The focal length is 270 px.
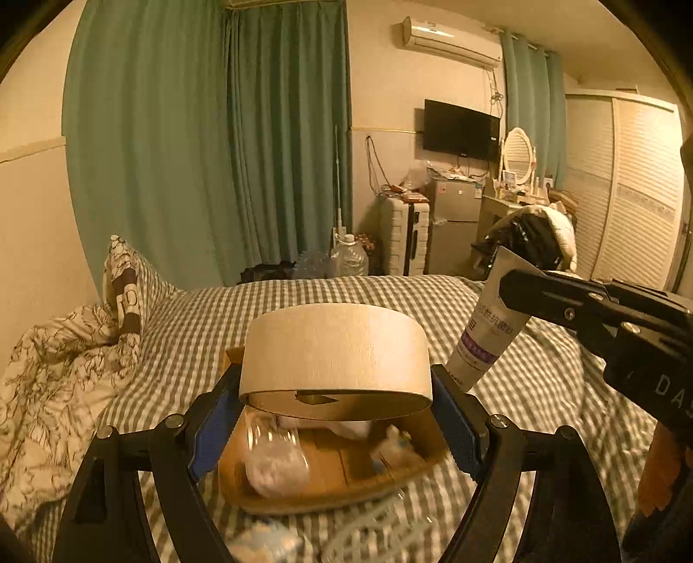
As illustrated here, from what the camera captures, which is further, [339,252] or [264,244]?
[264,244]

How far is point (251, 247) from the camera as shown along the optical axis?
7.127 ft

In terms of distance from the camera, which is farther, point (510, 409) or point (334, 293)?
point (334, 293)

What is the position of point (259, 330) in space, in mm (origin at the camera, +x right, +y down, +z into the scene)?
(-27, 12, 90)

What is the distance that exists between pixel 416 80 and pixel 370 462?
7.806ft

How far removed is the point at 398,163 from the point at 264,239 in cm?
128.0

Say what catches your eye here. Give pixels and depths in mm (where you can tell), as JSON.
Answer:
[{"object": "open cardboard box", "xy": [425, 433], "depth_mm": 247}, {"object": "pillow", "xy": [126, 277], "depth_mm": 382}, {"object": "clear plastic bag", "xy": [277, 459]}, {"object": "tube", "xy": [484, 333]}, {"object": "rumpled floral quilt", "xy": [56, 372]}, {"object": "grey checked bedsheet", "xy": [519, 389], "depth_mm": 338}]

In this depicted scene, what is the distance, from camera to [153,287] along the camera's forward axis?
53.1cm

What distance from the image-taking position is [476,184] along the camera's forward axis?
5.393ft

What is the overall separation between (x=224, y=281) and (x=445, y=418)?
5.784ft

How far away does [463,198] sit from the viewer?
1.68 meters

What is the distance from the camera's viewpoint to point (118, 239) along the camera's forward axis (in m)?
0.40

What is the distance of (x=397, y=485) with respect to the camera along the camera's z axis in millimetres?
218

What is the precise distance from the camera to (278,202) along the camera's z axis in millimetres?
2057

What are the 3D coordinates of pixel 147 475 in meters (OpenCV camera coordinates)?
(-0.233, 0.221, 0.208)

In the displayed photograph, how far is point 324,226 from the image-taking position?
2.19 m

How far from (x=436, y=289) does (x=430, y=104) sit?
1.87 m

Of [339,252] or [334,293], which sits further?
[339,252]
